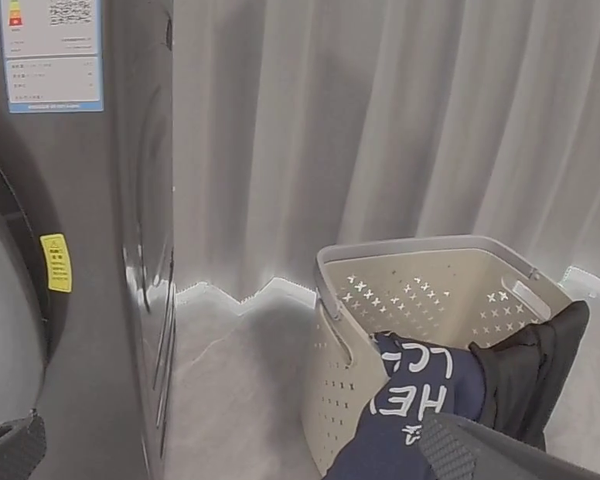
Query: what's the real distance the surface at x=240, y=249 to the surface at x=101, y=275
[A] 15.4 inches
[B] 25.4 inches
[C] 41.8 inches
Result: B
Query: Find out if the surface at x=390, y=374 is farther than 8 inches from the camera
[A] Yes
[B] No
Result: A
Query: Tell me if the surface at x=433, y=1 is nearer to the camera than 20 inches.
[A] No
[B] Yes
Result: A
Query: What's the distance from my viewpoint to the surface at x=334, y=335?
[A] 33.1 inches
[B] 8.9 inches
[C] 21.3 inches
[D] 13.8 inches
Result: C
Query: Estimate, in the real 3D scene, the distance from the surface at x=433, y=1 to the surface at x=334, y=335.
[A] 28.3 inches
[B] 66.9 inches
[C] 103.0 inches
[D] 43.5 inches
Result: A
Query: What is the distance between the camera and the surface at x=550, y=383?
[A] 9.4 inches
[B] 44.4 inches
[C] 96.6 inches
[D] 20.4 inches
Result: D
Query: how far away is the surface at x=101, y=275 from the camera in this shot
[A] 5.9 inches
[B] 11.5 inches
[C] 22.4 inches
[D] 3.1 inches
Result: B
